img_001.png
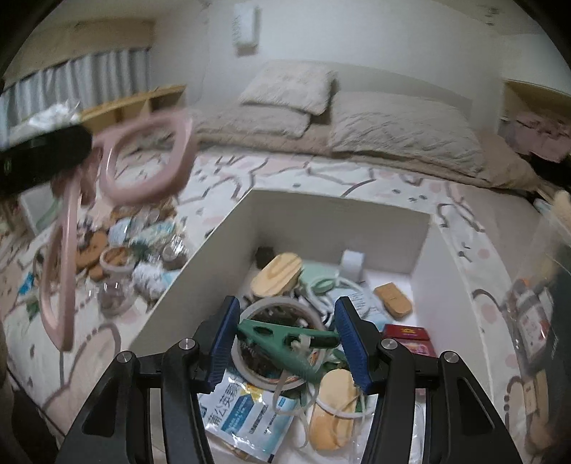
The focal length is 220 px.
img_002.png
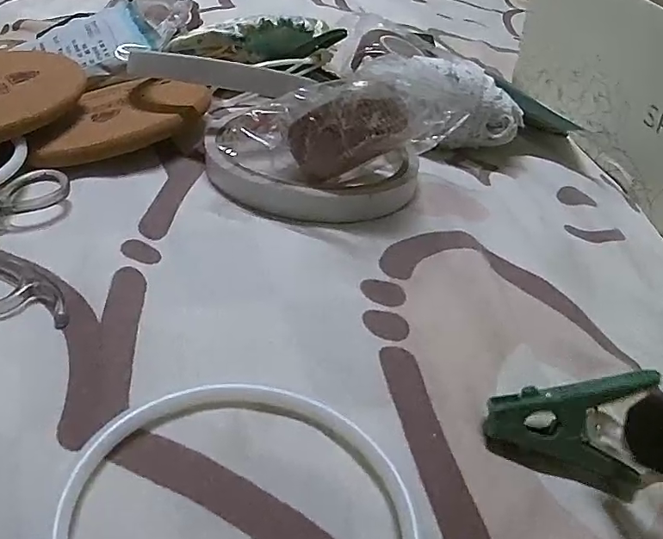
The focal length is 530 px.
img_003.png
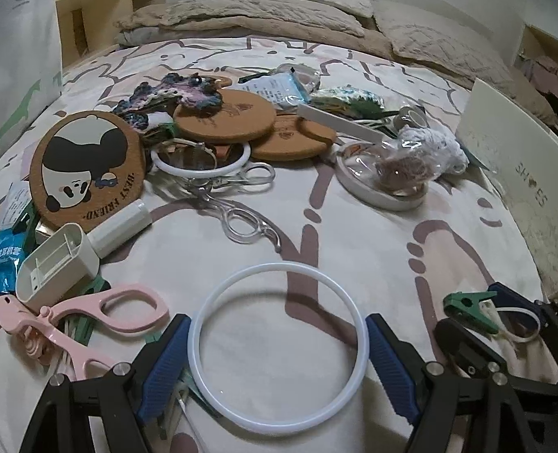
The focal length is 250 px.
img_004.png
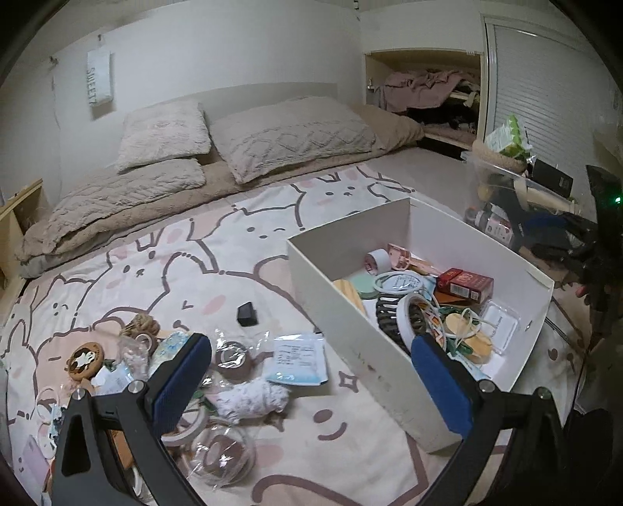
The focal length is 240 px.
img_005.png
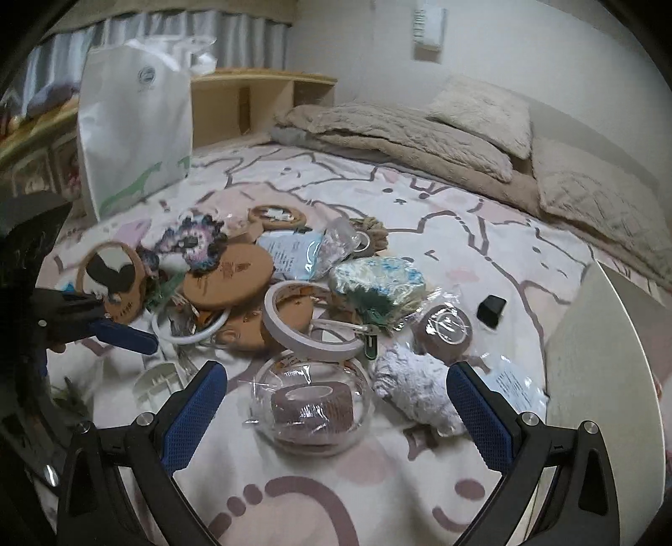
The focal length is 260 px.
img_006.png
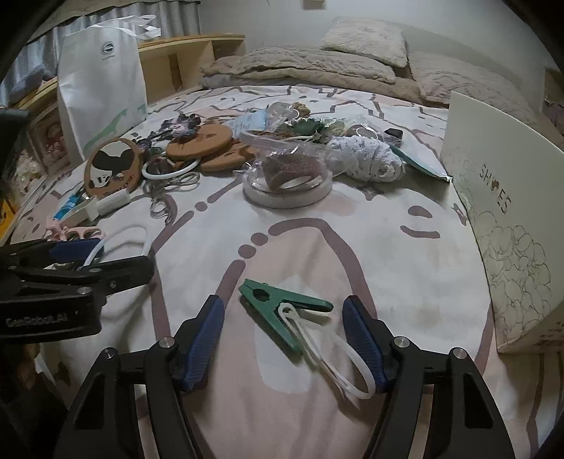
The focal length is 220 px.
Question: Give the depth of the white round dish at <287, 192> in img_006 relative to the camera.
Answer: 17.9 cm

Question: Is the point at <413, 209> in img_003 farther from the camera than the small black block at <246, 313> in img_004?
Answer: no

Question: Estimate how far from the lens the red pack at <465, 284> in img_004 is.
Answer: 31.1 cm

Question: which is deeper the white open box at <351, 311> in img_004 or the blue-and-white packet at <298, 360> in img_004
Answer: the blue-and-white packet

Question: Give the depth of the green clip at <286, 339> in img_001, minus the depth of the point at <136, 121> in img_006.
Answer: -36.6 cm

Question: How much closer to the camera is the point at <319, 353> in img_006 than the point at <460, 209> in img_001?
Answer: 37.0 cm

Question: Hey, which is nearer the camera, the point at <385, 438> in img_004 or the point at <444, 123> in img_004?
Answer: the point at <385, 438> in img_004

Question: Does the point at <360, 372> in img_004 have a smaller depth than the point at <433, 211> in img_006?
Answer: no

